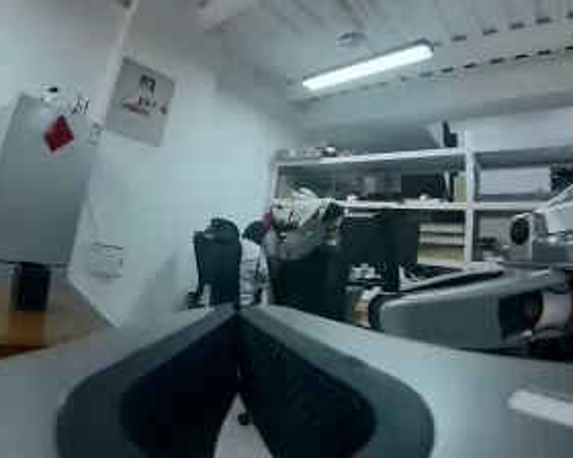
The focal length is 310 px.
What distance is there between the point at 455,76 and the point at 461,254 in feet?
6.35

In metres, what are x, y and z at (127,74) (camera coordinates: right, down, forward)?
(-1.152, -1.106, 1.866)

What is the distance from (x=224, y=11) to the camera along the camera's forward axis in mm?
2083

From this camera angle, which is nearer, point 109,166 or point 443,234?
point 109,166

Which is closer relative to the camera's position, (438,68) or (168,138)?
(168,138)

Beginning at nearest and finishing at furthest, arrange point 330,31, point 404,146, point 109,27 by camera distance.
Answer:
point 109,27 < point 330,31 < point 404,146

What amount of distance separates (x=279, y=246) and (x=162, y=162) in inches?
52.06

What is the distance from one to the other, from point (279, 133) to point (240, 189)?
0.95 m

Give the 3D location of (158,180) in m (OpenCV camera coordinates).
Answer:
(-0.976, -0.348, 2.209)

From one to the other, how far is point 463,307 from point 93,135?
185.0 cm

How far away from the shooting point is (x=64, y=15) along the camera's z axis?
1554 mm

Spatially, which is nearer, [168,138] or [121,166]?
[121,166]

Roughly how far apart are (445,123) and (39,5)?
4.37 metres

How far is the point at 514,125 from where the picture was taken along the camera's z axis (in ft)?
11.03

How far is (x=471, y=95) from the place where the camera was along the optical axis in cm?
284.3

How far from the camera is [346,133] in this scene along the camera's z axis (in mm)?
3999

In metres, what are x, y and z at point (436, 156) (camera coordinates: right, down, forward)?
(1.314, -0.582, 2.544)

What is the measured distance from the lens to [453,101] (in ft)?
9.71

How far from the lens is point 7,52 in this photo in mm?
1321

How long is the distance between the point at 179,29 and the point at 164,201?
4.881 feet

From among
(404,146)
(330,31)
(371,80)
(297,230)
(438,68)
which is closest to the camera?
(297,230)

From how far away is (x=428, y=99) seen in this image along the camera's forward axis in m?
3.11

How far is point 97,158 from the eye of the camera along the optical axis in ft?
5.92
